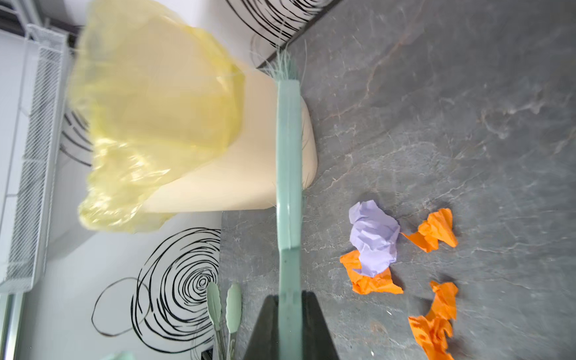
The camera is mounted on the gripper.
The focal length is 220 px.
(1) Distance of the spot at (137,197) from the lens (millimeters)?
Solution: 236 mm
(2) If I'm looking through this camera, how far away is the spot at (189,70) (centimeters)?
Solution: 22.6 cm
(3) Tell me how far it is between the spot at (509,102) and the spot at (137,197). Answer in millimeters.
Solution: 358 mm
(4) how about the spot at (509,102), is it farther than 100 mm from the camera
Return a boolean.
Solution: True
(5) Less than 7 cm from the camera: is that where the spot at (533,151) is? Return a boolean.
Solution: False
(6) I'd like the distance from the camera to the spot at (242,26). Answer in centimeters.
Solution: 48.0 cm
